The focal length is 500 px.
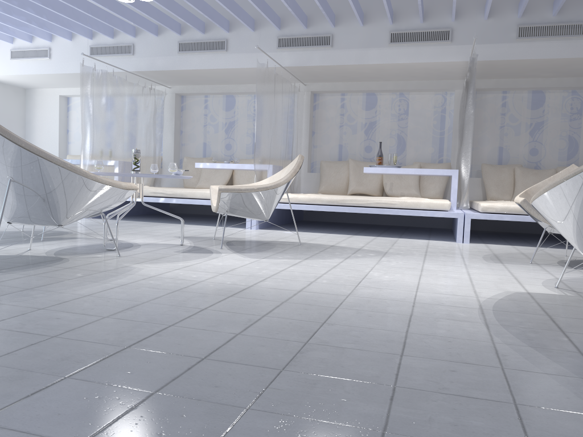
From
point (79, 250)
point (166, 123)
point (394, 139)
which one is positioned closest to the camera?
point (79, 250)

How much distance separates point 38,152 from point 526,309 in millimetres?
2473

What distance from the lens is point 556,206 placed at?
229cm

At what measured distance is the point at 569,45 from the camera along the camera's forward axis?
5.48 metres

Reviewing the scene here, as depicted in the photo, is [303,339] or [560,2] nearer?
[303,339]

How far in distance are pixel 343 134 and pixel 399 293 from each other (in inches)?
208

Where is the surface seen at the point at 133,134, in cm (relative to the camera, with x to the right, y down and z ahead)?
(-222, -118, 711)

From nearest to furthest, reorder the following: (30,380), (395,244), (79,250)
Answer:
(30,380) < (79,250) < (395,244)

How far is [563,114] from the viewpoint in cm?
660

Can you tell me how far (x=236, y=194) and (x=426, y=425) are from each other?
9.12 feet

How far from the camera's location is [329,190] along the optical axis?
7.14 meters

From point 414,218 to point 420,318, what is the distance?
5224mm

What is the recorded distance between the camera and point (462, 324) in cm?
187

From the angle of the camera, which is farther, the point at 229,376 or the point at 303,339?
the point at 303,339

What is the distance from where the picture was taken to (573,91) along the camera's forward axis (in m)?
6.55

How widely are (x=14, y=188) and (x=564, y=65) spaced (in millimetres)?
5799

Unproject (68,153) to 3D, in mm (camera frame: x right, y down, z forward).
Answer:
(-3886, -1136, 8802)

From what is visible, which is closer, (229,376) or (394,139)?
(229,376)

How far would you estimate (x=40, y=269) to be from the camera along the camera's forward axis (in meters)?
2.65

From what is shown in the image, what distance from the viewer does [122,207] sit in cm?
387

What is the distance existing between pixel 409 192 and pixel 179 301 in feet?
16.9

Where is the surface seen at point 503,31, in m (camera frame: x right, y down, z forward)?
(2.38, -2.10, 5.66)

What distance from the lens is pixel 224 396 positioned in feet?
3.79
